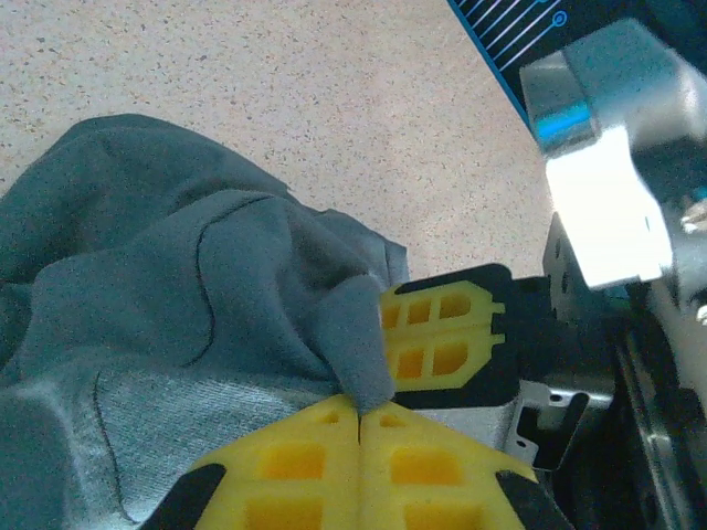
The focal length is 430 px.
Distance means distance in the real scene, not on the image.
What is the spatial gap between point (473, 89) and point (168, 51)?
367 millimetres

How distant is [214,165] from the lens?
25.0 cm

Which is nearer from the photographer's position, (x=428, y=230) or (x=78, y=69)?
(x=78, y=69)

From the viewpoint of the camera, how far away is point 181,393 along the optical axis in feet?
0.36

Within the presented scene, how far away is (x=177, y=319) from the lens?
0.13 metres

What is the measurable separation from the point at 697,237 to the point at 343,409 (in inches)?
2.66

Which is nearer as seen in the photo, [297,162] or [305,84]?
[297,162]

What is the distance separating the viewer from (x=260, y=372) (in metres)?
0.12

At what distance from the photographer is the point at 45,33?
0.29 metres

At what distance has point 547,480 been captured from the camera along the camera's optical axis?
120 millimetres

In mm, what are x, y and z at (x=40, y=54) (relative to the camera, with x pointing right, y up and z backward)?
(-207, 139, -282)

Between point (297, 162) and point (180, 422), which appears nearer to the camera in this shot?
point (180, 422)

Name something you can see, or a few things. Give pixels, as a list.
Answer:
- t-shirt (165, 253)

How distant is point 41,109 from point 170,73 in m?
0.10

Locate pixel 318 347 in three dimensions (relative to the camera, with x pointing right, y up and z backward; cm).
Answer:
(-0.9, -2.0, -10.7)

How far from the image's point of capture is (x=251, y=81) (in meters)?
0.36

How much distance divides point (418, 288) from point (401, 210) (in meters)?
0.27

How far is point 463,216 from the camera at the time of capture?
0.45 meters
